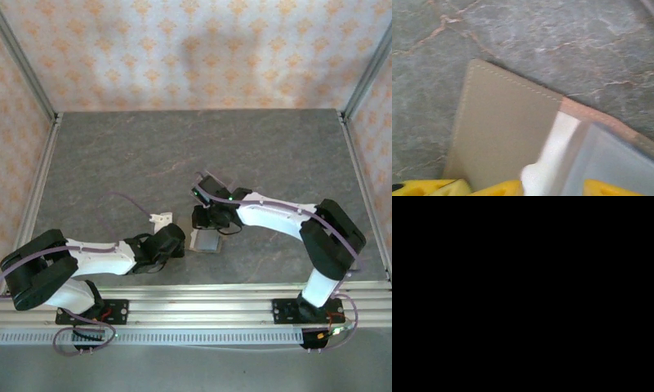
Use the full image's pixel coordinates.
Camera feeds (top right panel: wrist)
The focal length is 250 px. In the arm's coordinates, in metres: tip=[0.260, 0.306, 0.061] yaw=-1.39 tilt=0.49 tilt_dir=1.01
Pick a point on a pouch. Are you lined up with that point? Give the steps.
Pouch: at (499, 119)
Where the gripper would land: (581, 153)
Offset right in the image ~ -0.050 m
Offset up in the image ~ 0.014 m
Image right, in the arm's axes = (cos(yaw), sin(yaw)) = (cos(-1.39), sin(-1.39)) = (0.180, -0.984)
Image up, in the arm's axes = (-sin(yaw), cos(yaw)) = (0.984, 0.180)
Move = offset right * image right + offset up * image up = -0.050 * (0.180, -0.984) + 0.014 * (0.984, 0.180) = (0.005, 0.052) m
Target = tip + move = (0.260, 0.306) + (0.005, 0.052) = (0.265, 0.358) m
Distance to move = sqrt(0.005**2 + 0.052**2) = 0.052 m
Lined up (within 0.02 m)? 0.052 >= 0.02, so no
